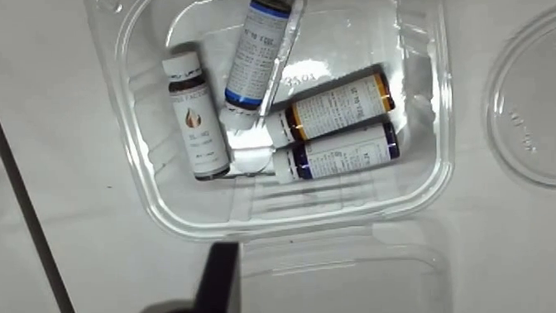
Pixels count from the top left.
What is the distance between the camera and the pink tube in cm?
Not in this picture
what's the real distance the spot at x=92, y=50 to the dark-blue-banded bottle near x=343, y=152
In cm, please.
Roughly 16.8 cm
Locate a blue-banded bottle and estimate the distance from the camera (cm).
x=254, y=58, 35.8 cm
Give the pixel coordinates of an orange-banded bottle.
x=339, y=106
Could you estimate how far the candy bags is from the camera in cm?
Not in frame
